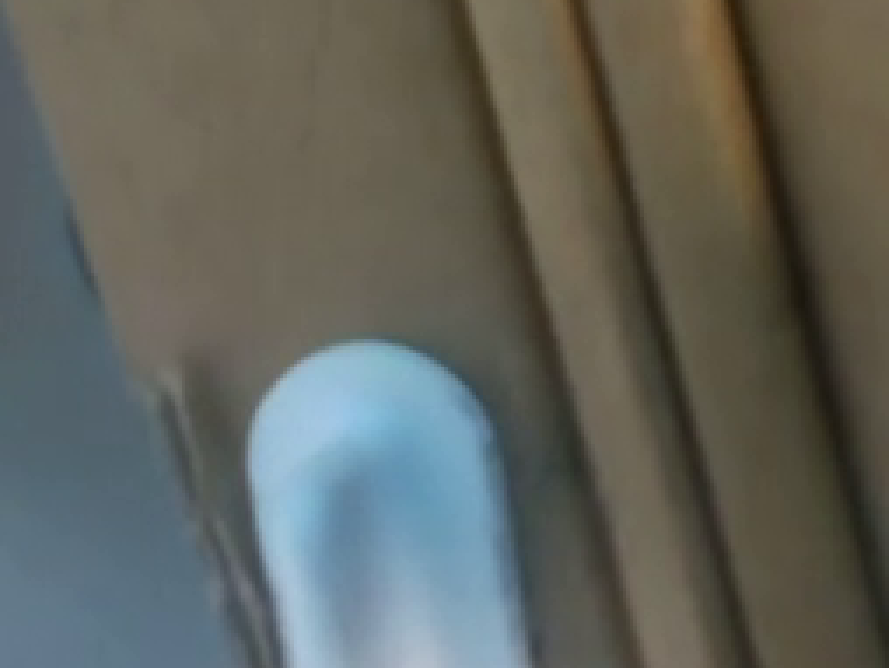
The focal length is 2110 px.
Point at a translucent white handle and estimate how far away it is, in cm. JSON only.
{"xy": [376, 480], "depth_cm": 12.2}
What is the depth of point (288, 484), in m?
0.124
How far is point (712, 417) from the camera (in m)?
0.118
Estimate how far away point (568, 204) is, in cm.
11.6
